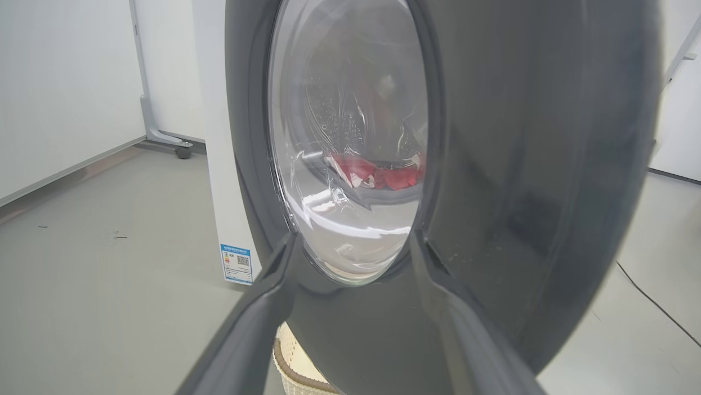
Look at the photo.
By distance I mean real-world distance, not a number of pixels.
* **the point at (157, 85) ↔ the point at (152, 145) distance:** 18cm
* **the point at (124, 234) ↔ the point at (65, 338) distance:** 22cm
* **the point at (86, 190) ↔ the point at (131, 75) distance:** 32cm
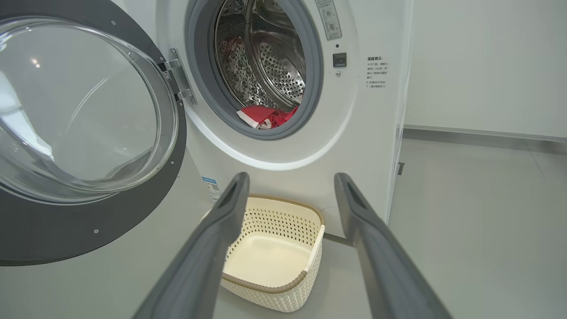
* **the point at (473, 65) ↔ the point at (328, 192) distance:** 64cm
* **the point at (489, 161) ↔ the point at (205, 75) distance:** 88cm
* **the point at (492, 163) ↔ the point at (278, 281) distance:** 75cm
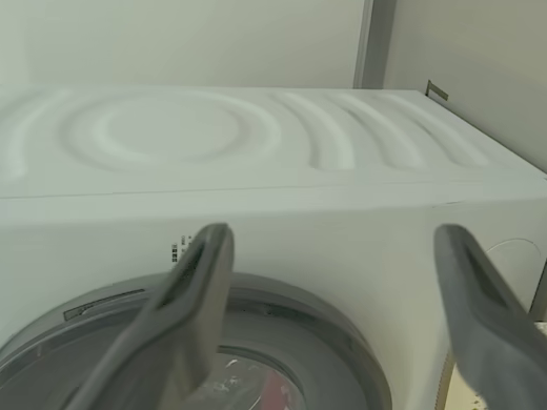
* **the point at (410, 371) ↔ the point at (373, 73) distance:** 62cm
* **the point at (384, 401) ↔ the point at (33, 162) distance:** 41cm
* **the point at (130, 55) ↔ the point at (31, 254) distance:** 55cm
